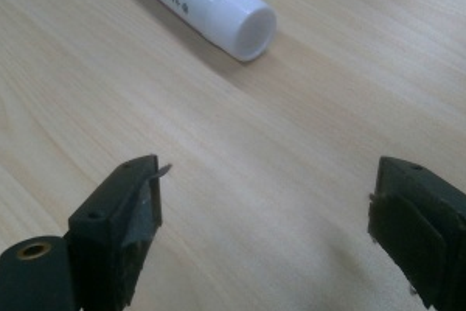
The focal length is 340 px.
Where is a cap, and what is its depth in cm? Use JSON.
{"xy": [241, 22], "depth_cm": 14.9}
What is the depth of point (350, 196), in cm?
13.7
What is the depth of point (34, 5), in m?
0.20
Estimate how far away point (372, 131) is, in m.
0.15
